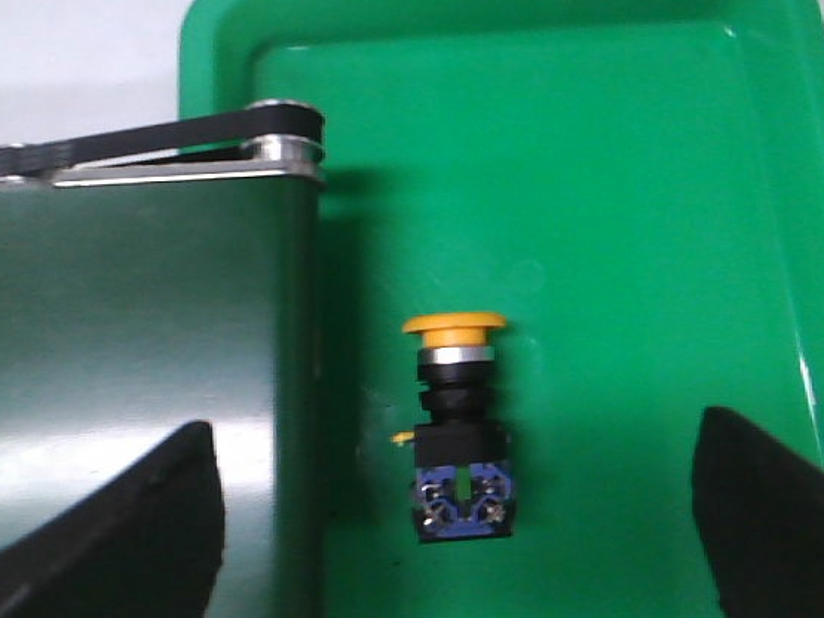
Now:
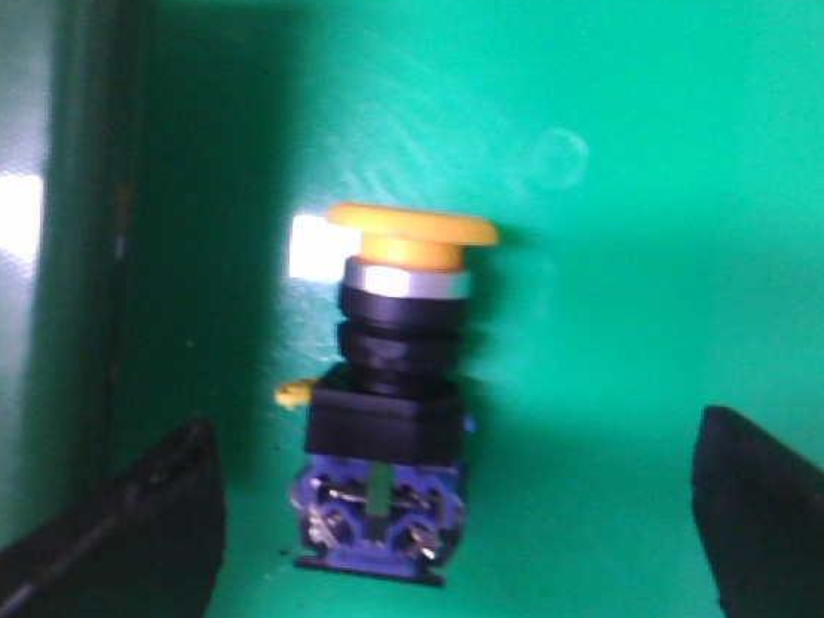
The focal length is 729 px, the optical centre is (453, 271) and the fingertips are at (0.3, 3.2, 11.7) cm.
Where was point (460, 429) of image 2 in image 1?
[504, 440]
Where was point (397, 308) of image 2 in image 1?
[456, 369]
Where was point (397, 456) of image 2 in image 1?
[471, 458]
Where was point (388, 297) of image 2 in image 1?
[449, 364]
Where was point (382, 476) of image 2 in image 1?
[464, 474]
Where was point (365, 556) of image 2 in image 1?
[461, 527]
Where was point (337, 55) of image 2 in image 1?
[389, 240]
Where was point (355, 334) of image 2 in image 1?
[434, 391]
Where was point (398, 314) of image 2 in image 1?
[457, 372]
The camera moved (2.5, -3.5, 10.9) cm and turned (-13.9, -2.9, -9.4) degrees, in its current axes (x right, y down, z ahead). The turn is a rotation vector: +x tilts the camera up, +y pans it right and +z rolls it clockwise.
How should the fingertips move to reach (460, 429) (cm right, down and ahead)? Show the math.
In image 1: (504, 440)
Lens distortion: small
Corrected for the turn = (504, 440) rotated by (13.9, 2.9, 9.4) degrees = (526, 270)
Disparity in y = 270 - 429 = -159 px
Pixels from centre = 270 - 271 = -1 px
Depth = (focal length · move down - pixels from centre · move ahead) / disparity = (729 · (-3.5) - (-1) · 10.9) / (-159) = (-2551.5 - (-10.9)) / (-159) = -2540.6 / (-159) = 16.0 cm
Right of the camera = (x - centre x) · depth / focal length = (460 - 453) · 16.0 / 729 = 0.2 cm
Down from the camera = (y - centre y) · depth / focal length = (429 - 271) · 16.0 / 729 = 3.5 cm
Offset = (right, down, depth) - fingertips = (0.2, 3.5, 16.0) - (0.3, 3.2, 11.7) = (-0.1, 0.3, 4.3) cm
Between the fingers? no
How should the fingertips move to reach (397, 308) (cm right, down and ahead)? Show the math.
In image 1: (456, 369)
Lens distortion: small
Corrected for the turn = (456, 369) rotated by (13.9, 2.9, 9.4) degrees = (491, 194)
Disparity in y = 194 - 308 = -114 px
Pixels from centre = 194 - 271 = -77 px
Depth = (focal length · move down - pixels from centre · move ahead) / disparity = (729 · (-3.5) - (-77) · 10.9) / (-114) = (-2551.5 - (-839.3)) / (-114) = -1712.2 / (-114) = 15.0 cm
Right of the camera = (x - centre x) · depth / focal length = (397 - 453) · 15.0 / 729 = -1.2 cm
Down from the camera = (y - centre y) · depth / focal length = (308 - 271) · 15.0 / 729 = 0.8 cm
Offset = (right, down, depth) - fingertips = (-1.2, 0.8, 15.0) - (0.3, 3.2, 11.7) = (-1.5, -2.4, 3.3) cm
Between the fingers? no
